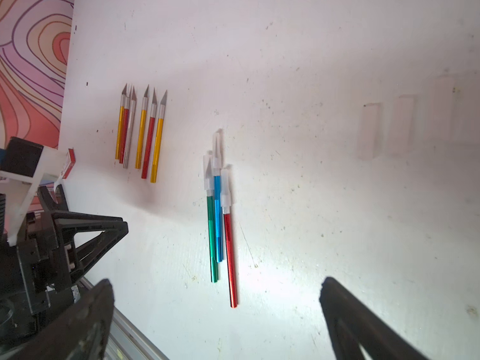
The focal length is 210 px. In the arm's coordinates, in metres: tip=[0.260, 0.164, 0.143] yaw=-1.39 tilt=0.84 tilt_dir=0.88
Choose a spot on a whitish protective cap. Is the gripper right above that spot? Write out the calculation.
Whitish protective cap: pixel (226, 195)
Spot straight below the gripper: (302, 245)
Error right in the picture ≈ -0.081 m
Error up in the picture ≈ 0.043 m
Picture right, in the arm's axes = (cos(yaw), sin(yaw)) = (cos(-1.39), sin(-1.39)) = (0.180, -0.984)
Picture up, in the arm's axes = (-sin(yaw), cos(yaw)) = (0.984, 0.180)
Move = error right × picture right + error up × picture up = -0.081 × (0.180, -0.984) + 0.043 × (0.984, 0.180) = (0.028, 0.087) m
New position = tip + move = (0.260, 0.164) + (0.028, 0.087) = (0.288, 0.251) m
Distance to move = √(0.028² + 0.087²) = 0.091 m
Lined up (within 0.02 m)? 0.091 ≥ 0.02, so no
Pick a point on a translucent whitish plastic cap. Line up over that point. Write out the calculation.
Translucent whitish plastic cap: pixel (217, 162)
Spot straight below the gripper: (302, 245)
Error right in the picture ≈ -0.093 m
Error up in the picture ≈ 0.080 m
Picture right, in the arm's axes = (cos(yaw), sin(yaw)) = (cos(-1.39), sin(-1.39)) = (0.180, -0.984)
Picture up, in the arm's axes = (-sin(yaw), cos(yaw)) = (0.984, 0.180)
Move = error right × picture right + error up × picture up = -0.093 × (0.180, -0.984) + 0.080 × (0.984, 0.180) = (0.062, 0.106) m
New position = tip + move = (0.260, 0.164) + (0.062, 0.106) = (0.322, 0.270) m
Distance to move = √(0.062² + 0.106²) = 0.123 m
Lined up already (within 0.02 m)? 0.123 ≥ 0.02, so no
